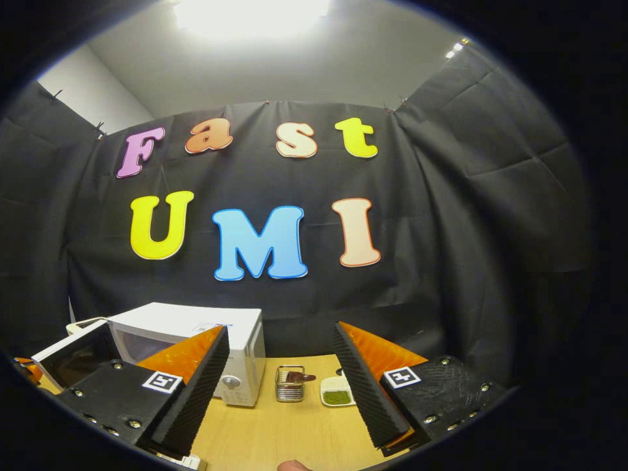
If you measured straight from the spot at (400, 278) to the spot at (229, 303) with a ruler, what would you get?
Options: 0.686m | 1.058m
0.686m
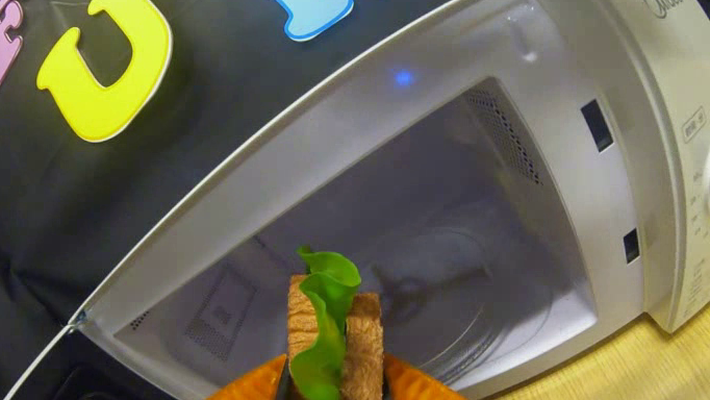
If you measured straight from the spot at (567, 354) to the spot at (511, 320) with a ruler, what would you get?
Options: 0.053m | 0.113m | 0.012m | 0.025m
0.053m
